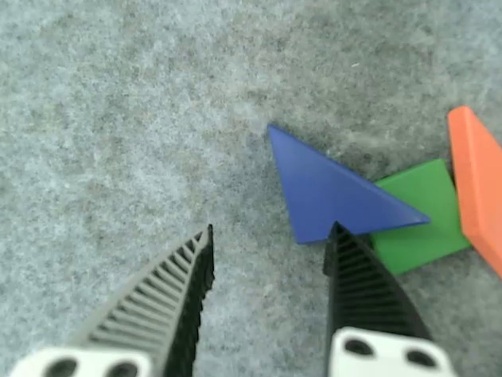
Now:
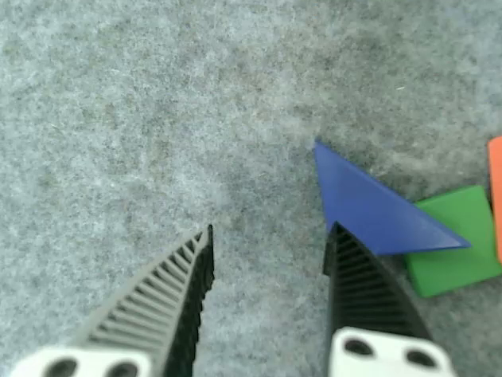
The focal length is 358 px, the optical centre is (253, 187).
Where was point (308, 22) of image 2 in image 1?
[256, 3]
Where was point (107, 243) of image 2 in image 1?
[69, 245]
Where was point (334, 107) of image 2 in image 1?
[289, 90]
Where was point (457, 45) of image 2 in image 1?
[409, 16]
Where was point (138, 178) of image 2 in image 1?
[95, 177]
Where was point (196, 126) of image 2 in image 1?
[150, 119]
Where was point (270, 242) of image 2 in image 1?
[234, 232]
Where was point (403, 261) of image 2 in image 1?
[369, 241]
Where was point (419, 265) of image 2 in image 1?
[385, 244]
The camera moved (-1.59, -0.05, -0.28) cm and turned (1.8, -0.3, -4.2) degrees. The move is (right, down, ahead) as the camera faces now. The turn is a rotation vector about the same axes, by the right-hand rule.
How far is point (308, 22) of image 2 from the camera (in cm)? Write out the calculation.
In image 1: (256, 3)
Lens distortion: small
Without the rotation = (256, 3) rotated by (-1.8, 0.3, 4.2) degrees = (271, 18)
Shift in x = 271 − 308 = -37 px
Pixels from centre = 271 − 253 = 18 px
Depth = (focal length × move right − pixels from centre × move ahead) / shift = (358 × (-1.59) − 18 × (-0.28)) / (-37) = (-569.22 − (-5.04)) / (-37) = -564.18 / (-37) = 15.2 cm
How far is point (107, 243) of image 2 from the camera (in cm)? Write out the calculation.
In image 1: (69, 245)
Lens distortion: small
Without the rotation = (69, 245) rotated by (-1.8, 0.3, 4.2) degrees = (66, 243)
Shift in x = 66 − 107 = -41 px
Pixels from centre = 66 − 253 = -187 px
Depth = (focal length × move right − pixels from centre × move ahead) / shift = (358 × (-1.59) − (-187) × (-0.28)) / (-41) = (-569.22 − 52.36) / (-41) = -621.58 / (-41) = 15.2 cm
